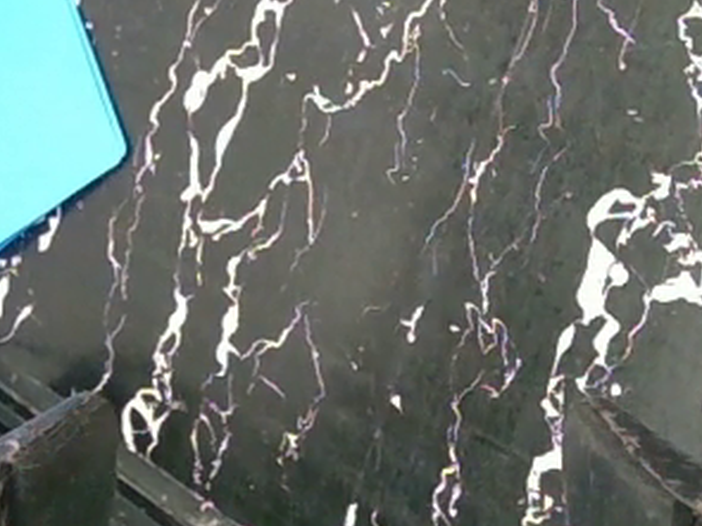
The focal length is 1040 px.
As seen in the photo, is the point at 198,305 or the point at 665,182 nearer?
the point at 665,182

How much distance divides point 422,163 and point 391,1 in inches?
2.75

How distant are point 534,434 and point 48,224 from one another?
29.9 centimetres

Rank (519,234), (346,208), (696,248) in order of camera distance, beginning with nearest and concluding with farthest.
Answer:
(696,248)
(519,234)
(346,208)

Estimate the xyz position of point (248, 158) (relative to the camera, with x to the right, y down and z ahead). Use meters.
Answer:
(-0.047, -0.048, 0.483)

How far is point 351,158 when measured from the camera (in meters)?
0.45

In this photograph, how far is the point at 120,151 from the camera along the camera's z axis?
1.734 feet

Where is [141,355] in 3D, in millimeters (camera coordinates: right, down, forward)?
(-106, 47, 528)

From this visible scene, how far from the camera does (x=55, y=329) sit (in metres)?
0.56

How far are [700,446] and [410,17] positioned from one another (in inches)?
8.13

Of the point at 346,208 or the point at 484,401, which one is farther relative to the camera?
the point at 346,208

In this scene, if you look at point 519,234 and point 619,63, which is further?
point 519,234

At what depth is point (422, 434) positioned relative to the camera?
433mm

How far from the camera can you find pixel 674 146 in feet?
1.21

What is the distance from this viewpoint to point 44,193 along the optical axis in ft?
1.83

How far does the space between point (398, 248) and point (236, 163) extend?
0.10 m

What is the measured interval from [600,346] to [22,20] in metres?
0.36

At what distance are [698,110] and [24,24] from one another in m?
0.37

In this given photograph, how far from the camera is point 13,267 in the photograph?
58.4 cm

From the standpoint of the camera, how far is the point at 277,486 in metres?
0.48

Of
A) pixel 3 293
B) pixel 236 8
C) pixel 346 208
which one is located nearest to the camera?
pixel 346 208

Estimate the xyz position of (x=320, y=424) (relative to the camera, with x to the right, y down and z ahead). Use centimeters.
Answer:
(-1.4, 7.3, 46.4)

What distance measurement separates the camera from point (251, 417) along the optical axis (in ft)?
1.60
